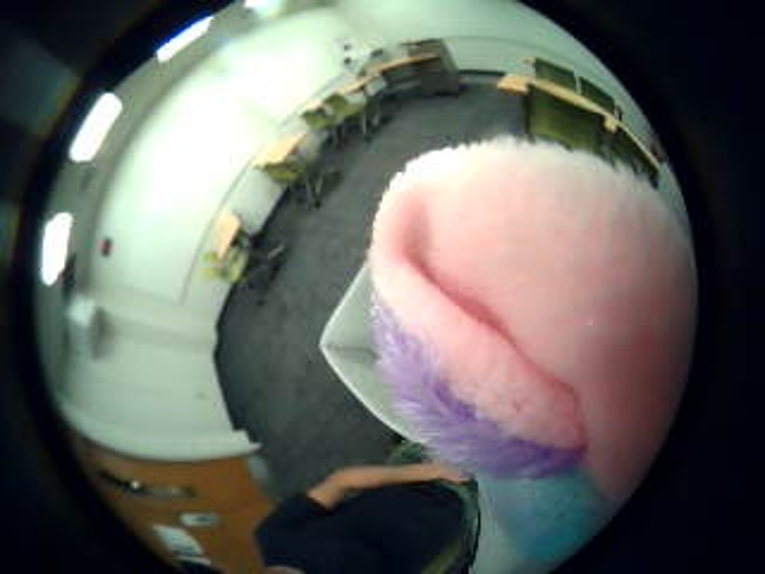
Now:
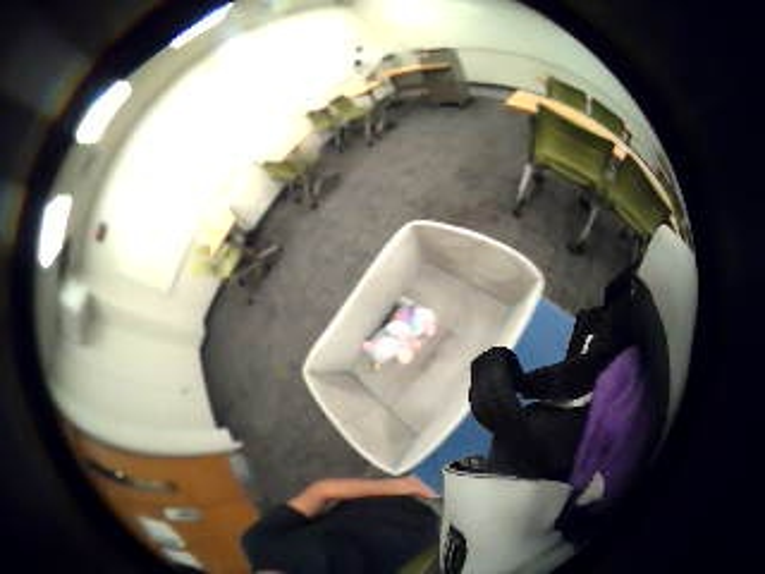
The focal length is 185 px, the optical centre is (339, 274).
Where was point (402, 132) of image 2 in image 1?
[399, 125]
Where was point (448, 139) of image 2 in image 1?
[444, 128]
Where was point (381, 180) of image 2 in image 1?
[381, 173]
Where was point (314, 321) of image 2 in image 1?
[325, 316]
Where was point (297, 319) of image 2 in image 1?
[309, 315]
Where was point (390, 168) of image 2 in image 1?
[390, 161]
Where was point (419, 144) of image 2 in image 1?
[416, 135]
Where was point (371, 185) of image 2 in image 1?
[372, 178]
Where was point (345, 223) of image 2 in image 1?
[349, 218]
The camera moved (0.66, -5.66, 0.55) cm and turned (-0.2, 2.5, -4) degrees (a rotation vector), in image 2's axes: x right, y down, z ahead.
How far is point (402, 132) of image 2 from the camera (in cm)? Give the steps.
Match in image 1: (399, 125)
Lens distortion: too large to triangulate
Estimated depth ≈ 188.9 cm
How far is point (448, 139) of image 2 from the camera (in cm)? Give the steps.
Match in image 1: (444, 128)
Lens distortion: too large to triangulate
Estimated depth ≈ 149.2 cm
